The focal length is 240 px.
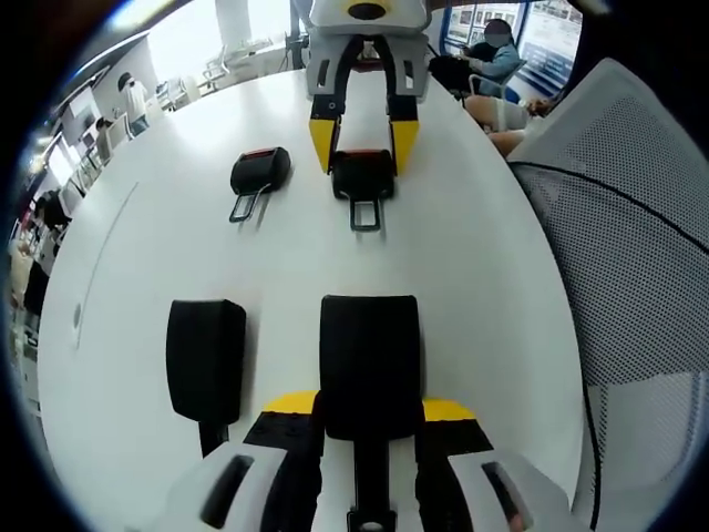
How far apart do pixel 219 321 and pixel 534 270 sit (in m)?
0.233

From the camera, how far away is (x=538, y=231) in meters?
0.179

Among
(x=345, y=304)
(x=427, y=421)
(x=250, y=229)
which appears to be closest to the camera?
(x=427, y=421)

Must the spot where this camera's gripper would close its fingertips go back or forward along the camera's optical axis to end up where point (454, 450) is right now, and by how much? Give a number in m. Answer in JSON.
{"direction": "back", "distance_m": 0.057}

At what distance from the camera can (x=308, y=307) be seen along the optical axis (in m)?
0.147

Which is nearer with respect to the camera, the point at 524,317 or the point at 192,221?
the point at 524,317

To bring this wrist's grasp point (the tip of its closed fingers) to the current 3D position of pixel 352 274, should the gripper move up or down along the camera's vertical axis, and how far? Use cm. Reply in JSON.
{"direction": "up", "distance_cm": 6.5}

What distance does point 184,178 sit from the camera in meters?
0.209

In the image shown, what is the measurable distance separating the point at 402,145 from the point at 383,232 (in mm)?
75

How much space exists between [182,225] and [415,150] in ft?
0.839

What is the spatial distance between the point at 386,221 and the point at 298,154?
0.129m

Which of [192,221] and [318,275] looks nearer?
[318,275]

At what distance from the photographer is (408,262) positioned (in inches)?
6.36

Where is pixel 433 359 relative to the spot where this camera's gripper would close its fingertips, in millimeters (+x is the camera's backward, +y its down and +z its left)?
(-19, -12, -39)

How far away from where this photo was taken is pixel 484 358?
134 millimetres

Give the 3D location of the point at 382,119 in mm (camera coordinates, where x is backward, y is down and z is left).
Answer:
(-249, -215, -23)

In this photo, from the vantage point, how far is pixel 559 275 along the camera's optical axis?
0.528 feet

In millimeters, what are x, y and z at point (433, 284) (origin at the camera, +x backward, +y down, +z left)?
(-155, 0, -47)

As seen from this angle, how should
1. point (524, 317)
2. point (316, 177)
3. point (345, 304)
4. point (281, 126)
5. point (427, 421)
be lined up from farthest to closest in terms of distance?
point (281, 126)
point (316, 177)
point (524, 317)
point (345, 304)
point (427, 421)

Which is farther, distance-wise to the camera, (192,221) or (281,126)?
(281,126)

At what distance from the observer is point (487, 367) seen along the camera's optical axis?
13.2 cm

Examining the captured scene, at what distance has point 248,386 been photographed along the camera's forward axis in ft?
0.406

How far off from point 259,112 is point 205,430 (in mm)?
414

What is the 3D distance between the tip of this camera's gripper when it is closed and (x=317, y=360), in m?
0.039

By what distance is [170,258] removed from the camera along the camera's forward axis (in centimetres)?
16.1

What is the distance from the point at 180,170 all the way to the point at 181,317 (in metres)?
0.253

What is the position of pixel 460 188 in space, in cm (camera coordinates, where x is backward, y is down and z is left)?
(-19.5, -9.0, -9.0)
